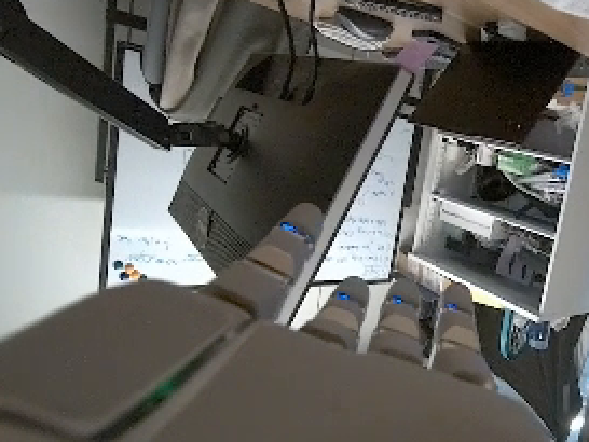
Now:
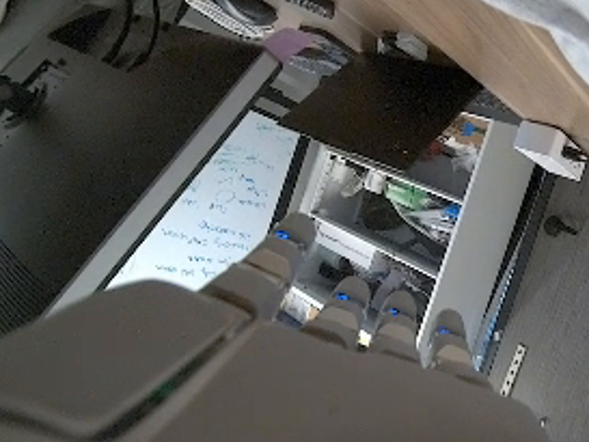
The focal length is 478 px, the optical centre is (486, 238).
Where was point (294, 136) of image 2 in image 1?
[411, 128]
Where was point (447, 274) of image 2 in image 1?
[564, 233]
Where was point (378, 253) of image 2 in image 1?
[496, 221]
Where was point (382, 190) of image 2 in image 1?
[494, 163]
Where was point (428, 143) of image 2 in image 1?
[535, 113]
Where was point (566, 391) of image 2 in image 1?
out of view
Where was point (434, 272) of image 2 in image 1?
[551, 233]
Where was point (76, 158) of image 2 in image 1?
[282, 177]
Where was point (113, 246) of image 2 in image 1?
[321, 237]
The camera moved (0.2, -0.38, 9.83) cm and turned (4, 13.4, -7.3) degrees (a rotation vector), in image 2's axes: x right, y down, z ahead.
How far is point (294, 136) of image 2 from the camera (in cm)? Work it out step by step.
Match in image 1: (411, 128)
Lens distortion: small, but non-square pixels can throw off triangulation
Depth ≈ 207.6 cm
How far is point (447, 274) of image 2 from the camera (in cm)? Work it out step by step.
Match in image 1: (564, 233)
Lens distortion: small
Without the rotation = (564, 233) rotated by (-4, -13.4, 7.3) degrees = (450, 269)
Shift in y = 269 − 274 = -5 px, too small to triangulate
Depth ≈ 191.0 cm
